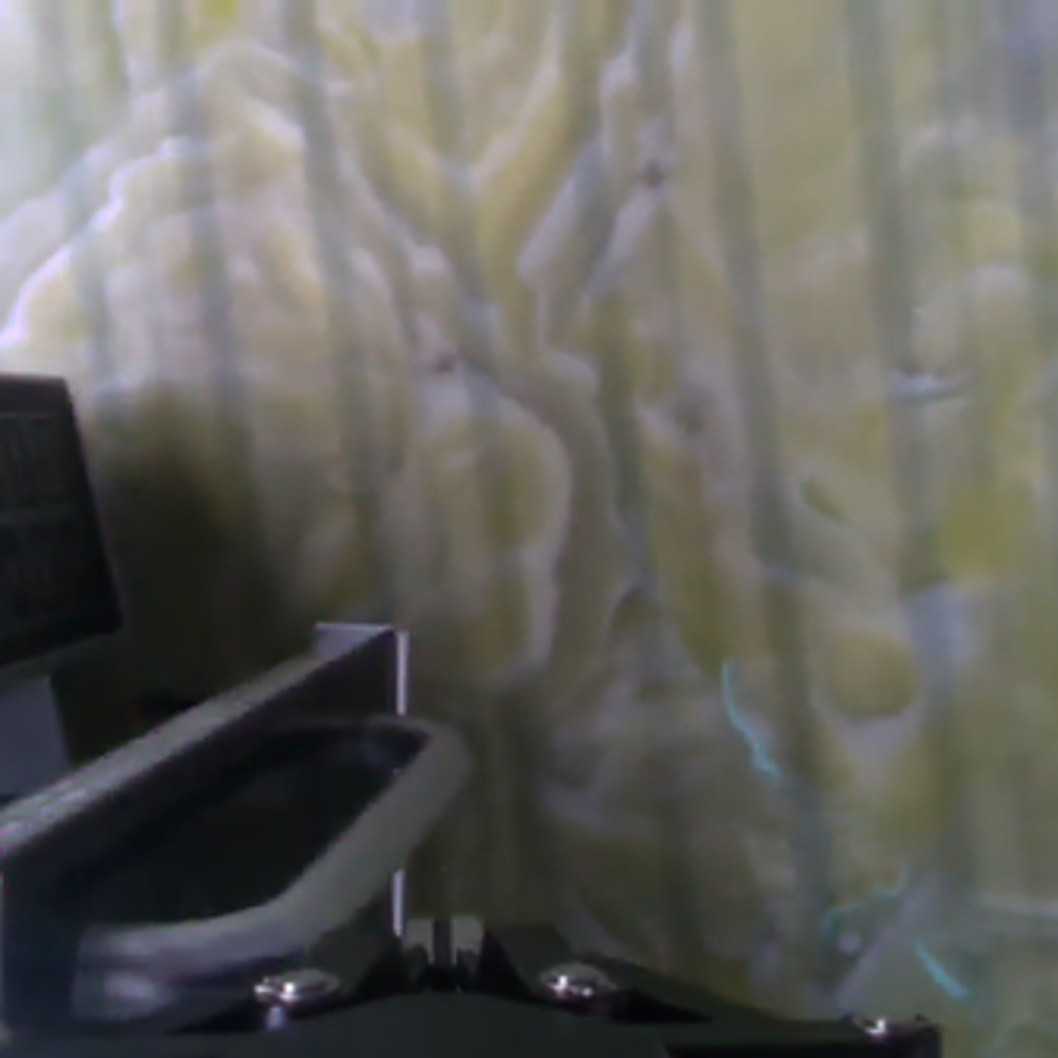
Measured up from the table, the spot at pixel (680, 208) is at 0 millimeters.
